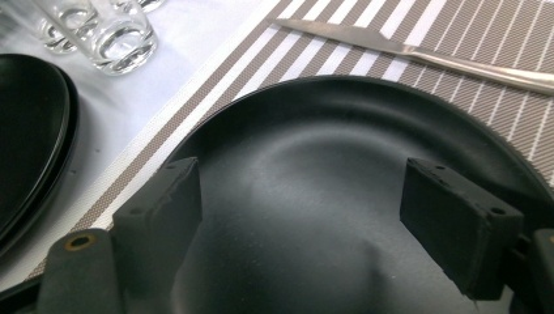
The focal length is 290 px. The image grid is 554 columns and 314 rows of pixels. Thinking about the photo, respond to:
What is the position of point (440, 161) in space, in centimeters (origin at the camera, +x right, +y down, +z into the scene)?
(9.3, 0.3, 15.9)

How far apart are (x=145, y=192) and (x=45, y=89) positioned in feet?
0.709

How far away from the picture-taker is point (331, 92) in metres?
0.182

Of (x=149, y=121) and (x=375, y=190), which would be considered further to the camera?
(x=149, y=121)

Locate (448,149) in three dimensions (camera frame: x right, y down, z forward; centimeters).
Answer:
(9.6, -0.3, 15.7)

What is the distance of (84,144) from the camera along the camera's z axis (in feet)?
0.745

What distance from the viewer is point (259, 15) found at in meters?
0.267

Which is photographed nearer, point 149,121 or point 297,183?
point 297,183

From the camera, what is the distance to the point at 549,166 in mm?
159

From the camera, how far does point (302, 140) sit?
0.184m

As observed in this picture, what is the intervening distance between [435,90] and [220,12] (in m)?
0.209

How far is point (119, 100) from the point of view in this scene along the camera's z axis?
24.4 centimetres

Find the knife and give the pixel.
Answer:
(418, 52)

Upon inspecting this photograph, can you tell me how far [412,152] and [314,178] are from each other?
59 millimetres

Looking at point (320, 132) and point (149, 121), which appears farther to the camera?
point (149, 121)

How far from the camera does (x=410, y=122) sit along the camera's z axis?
0.168 meters

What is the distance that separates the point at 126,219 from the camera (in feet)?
0.211

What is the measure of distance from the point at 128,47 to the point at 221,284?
0.234 meters
